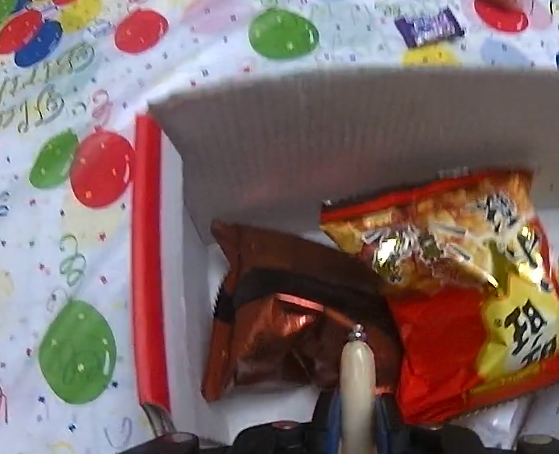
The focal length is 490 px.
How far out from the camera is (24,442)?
8.29 inches

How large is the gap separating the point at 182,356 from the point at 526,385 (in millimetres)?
121

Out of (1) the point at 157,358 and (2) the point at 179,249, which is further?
(2) the point at 179,249

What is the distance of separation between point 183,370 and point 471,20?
0.315 meters

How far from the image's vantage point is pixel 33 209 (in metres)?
0.266

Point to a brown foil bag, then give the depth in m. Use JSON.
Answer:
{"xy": [278, 329], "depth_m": 0.176}

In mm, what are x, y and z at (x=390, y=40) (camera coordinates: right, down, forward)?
(70, -127, 309)

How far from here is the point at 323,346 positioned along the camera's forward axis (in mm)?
181

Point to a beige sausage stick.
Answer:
(357,388)

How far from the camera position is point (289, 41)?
0.311 m

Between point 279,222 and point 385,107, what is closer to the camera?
point 385,107

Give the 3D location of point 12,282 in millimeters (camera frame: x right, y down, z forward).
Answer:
(-152, 26, 247)

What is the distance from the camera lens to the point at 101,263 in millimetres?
249

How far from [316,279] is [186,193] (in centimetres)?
6.3

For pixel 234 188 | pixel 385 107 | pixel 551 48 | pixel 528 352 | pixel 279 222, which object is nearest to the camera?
pixel 528 352

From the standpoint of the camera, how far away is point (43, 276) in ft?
0.813

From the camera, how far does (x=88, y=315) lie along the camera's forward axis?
9.35 inches

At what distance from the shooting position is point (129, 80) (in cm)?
30.4

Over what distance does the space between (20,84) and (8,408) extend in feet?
0.732
